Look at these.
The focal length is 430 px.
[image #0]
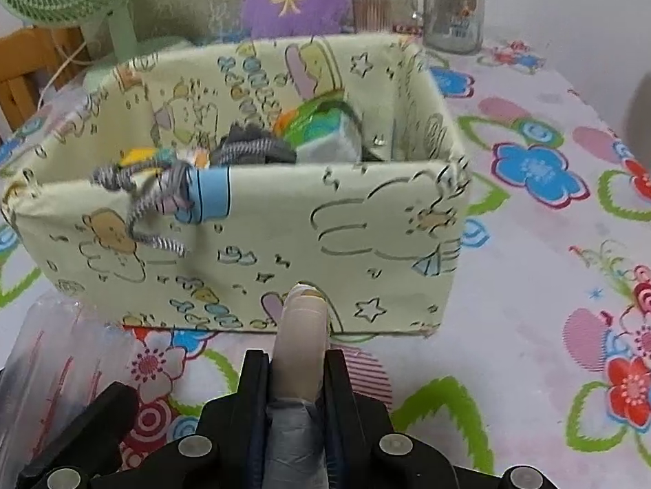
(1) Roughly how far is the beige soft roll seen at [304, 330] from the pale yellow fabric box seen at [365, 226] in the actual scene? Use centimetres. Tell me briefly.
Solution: approx 5.0 cm
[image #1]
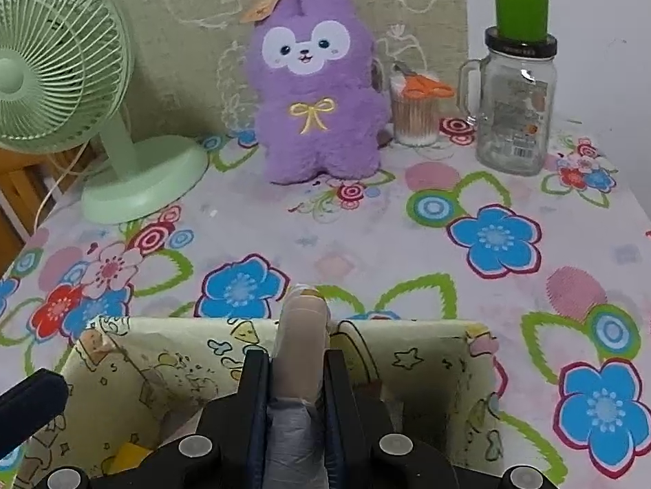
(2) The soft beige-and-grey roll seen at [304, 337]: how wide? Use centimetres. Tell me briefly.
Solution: Around 1.3 cm, I'd say.
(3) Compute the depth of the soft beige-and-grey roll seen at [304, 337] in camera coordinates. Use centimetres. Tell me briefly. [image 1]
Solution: 11.2 cm from the camera.
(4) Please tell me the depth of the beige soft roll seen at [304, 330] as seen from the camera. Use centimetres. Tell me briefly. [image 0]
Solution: 11.3 cm from the camera.
